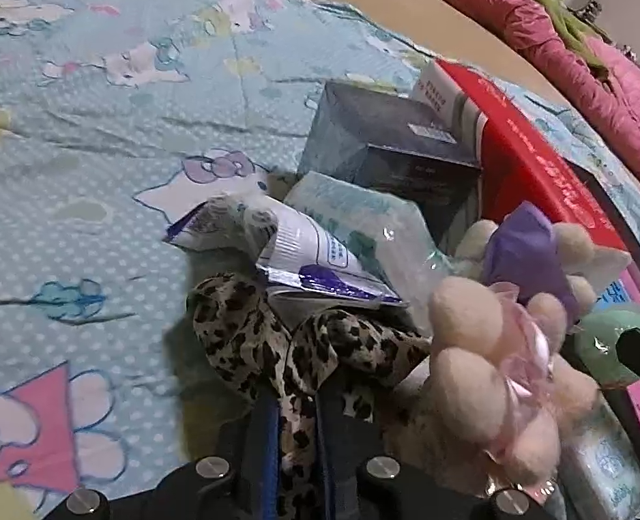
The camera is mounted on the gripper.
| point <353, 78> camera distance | 38.7 centimeters. |
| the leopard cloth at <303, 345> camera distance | 11.8 centimeters. |
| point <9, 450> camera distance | 9.9 centimeters. |
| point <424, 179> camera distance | 21.1 centimeters. |
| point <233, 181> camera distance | 23.2 centimeters. |
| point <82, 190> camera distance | 18.2 centimeters. |
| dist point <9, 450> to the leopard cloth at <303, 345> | 10.6 centimeters. |
